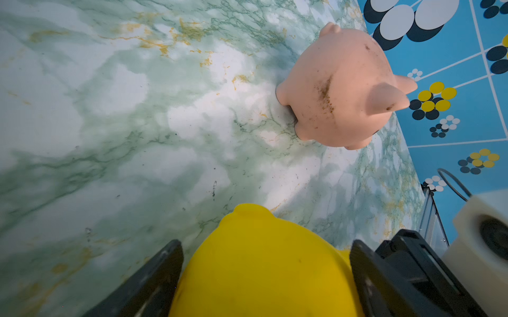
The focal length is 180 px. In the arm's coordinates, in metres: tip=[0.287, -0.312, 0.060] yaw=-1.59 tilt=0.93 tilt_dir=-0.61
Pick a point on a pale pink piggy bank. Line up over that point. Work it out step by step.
Pale pink piggy bank: at (343, 91)
Going straight down, the gripper lands at: (262, 249)
Error right in the picture ≈ 0.077 m
Error up in the picture ≈ 0.109 m
Picture right, in the arm's axes = (cos(yaw), sin(yaw)) = (cos(-1.59), sin(-1.59)) = (-0.019, -1.000)
Picture up, in the arm's axes = (-sin(yaw), cos(yaw)) = (1.000, -0.019)
Move = error right × picture right + error up × picture up = 0.077 × (-0.019, -1.000) + 0.109 × (1.000, -0.019) = (0.108, -0.079) m
New position = tip + move = (0.287, -0.312) + (0.108, -0.079) = (0.395, -0.391) m
Distance to move = √(0.108² + (-0.079)²) = 0.134 m
Lined up before moving (within 0.02 m)? 0.134 ≥ 0.02, so no
